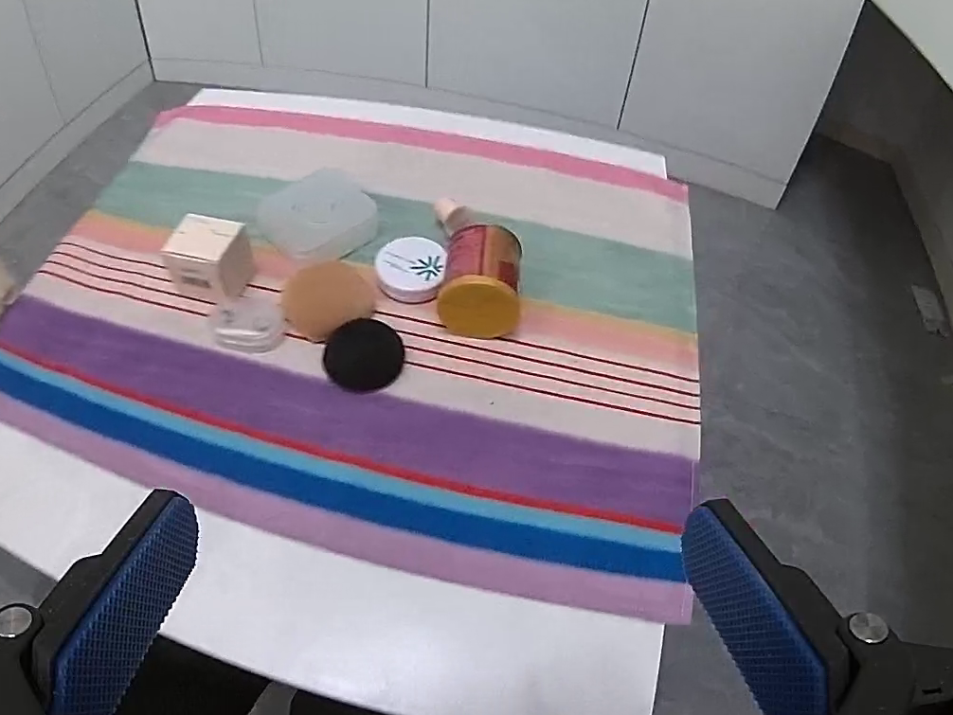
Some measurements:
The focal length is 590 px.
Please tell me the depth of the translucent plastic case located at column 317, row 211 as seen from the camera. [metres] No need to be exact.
The camera is 0.46 metres from the translucent plastic case located at column 317, row 211.

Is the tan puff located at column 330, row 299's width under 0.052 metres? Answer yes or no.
no

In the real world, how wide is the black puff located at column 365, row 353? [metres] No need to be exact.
That'd be about 0.06 metres.

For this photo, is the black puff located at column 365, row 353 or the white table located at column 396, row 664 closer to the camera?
That would be the white table.

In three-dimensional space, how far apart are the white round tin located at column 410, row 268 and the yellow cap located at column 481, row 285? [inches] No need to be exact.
The distance is about 3 inches.

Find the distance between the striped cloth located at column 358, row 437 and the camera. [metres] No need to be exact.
Depth: 0.36 metres.

